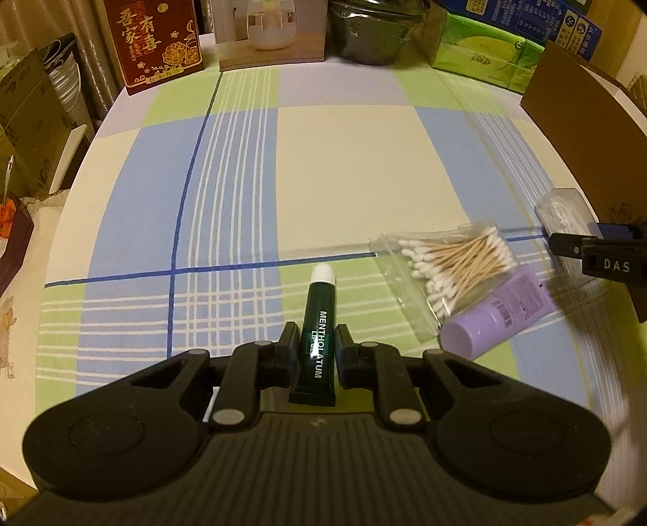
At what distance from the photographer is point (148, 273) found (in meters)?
0.190

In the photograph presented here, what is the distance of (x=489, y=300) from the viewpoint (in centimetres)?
16.8

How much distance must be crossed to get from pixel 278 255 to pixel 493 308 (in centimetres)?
14.6

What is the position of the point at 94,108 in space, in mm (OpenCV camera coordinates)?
(-1062, -698, 1005)

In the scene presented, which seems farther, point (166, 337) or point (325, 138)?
point (325, 138)

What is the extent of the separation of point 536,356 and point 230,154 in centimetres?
30.3

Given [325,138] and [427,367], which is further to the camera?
[325,138]

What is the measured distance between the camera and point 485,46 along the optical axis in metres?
0.293

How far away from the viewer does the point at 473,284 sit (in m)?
0.176

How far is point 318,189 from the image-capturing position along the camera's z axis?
234 mm

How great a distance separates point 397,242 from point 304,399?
0.440ft

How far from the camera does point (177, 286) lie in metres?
0.187

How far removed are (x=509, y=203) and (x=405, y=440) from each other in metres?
0.267

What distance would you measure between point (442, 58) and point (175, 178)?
1.239 feet

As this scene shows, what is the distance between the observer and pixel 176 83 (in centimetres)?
31.0

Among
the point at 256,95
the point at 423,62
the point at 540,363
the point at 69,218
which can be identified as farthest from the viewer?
the point at 423,62

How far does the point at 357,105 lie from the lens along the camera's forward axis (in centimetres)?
29.5

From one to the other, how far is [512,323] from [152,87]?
459 millimetres

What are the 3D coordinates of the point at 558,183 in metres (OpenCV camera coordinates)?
(0.281, -0.083, 0.258)

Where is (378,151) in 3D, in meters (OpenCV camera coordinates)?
(0.056, -0.094, 0.260)

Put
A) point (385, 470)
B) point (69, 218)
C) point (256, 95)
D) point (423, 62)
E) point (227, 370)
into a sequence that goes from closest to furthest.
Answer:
point (385, 470) → point (227, 370) → point (69, 218) → point (256, 95) → point (423, 62)

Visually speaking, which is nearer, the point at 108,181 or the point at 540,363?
the point at 540,363

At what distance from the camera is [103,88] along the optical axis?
96.0cm
